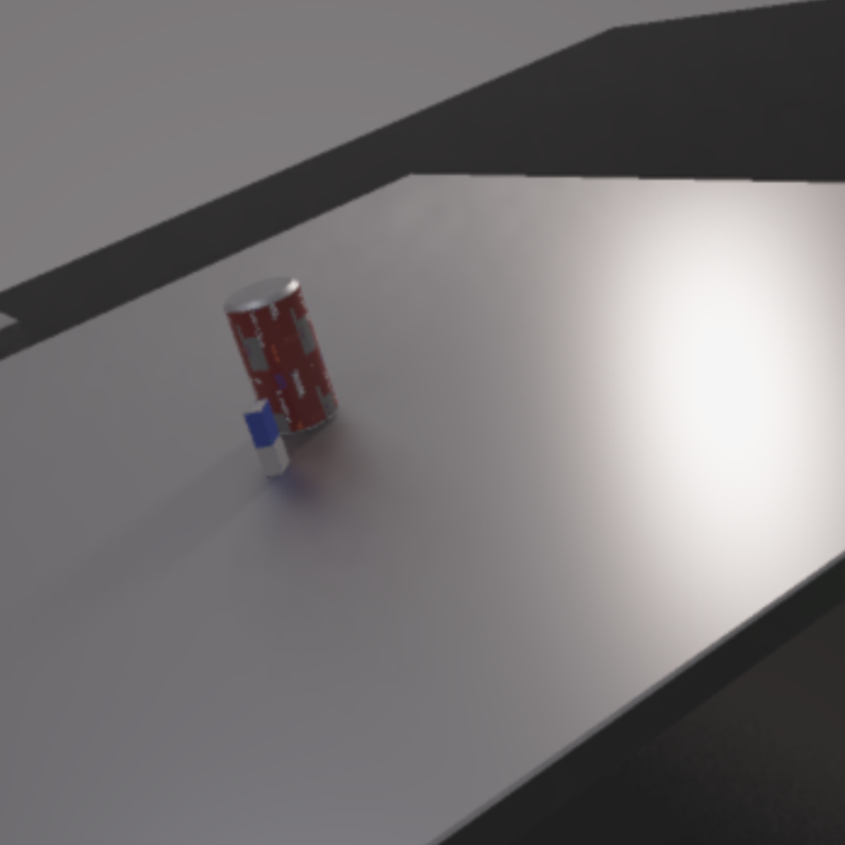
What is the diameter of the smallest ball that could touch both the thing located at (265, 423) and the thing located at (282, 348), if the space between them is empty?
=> approximately 1.8 inches
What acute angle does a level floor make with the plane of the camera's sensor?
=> approximately 67°
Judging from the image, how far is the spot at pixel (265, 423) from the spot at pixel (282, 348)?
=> approximately 3.1 inches
